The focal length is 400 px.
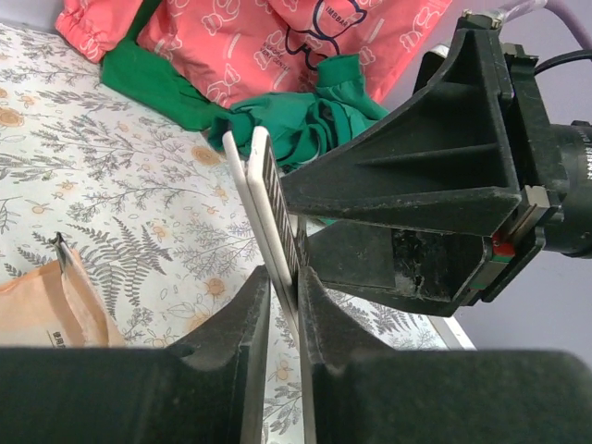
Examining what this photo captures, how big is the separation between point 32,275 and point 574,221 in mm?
316

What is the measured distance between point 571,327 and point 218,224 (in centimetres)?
51.2

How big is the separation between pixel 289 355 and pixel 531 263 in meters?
0.41

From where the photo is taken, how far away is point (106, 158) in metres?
0.43

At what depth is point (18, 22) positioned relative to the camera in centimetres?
50.5

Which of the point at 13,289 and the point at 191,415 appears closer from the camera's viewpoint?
the point at 191,415

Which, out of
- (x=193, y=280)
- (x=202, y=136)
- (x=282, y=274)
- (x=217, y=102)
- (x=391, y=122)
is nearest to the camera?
(x=282, y=274)

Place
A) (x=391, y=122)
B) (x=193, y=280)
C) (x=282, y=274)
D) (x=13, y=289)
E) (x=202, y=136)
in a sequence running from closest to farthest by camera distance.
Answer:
(x=282, y=274)
(x=391, y=122)
(x=13, y=289)
(x=193, y=280)
(x=202, y=136)

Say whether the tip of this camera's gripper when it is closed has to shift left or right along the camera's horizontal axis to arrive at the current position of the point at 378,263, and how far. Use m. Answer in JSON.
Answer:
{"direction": "right", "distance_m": 0.042}

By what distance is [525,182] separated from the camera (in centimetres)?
14.4

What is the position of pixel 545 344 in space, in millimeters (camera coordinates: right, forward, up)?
(369, 585, -182)

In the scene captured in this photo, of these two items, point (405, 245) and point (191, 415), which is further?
point (405, 245)

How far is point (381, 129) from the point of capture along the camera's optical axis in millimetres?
157

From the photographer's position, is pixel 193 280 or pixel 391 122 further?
pixel 193 280

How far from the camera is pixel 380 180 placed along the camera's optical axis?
147 mm

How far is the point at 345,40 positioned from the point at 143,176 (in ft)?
1.28

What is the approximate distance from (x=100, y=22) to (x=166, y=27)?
0.09 meters

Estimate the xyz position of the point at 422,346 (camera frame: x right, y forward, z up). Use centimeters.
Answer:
(16.5, 51.7, -16.3)

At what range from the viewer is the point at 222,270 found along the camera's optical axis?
41.7 cm

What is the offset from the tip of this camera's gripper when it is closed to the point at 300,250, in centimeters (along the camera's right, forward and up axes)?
(0.5, 0.7, 0.9)

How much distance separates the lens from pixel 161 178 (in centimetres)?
46.0

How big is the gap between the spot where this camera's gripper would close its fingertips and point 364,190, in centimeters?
4.3

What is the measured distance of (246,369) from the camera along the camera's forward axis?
6.7 cm

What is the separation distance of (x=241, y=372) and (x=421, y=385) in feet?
0.12

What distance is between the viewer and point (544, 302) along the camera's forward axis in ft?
1.90

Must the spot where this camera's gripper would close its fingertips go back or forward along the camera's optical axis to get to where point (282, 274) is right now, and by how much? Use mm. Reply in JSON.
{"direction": "back", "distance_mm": 21}

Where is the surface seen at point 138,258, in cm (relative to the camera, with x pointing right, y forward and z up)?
(-14.8, 36.9, -3.4)
